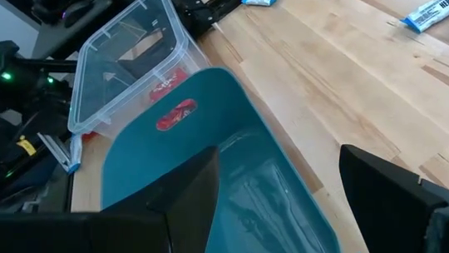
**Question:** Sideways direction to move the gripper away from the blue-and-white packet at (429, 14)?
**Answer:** Left.

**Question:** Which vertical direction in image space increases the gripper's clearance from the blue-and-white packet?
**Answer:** Down.

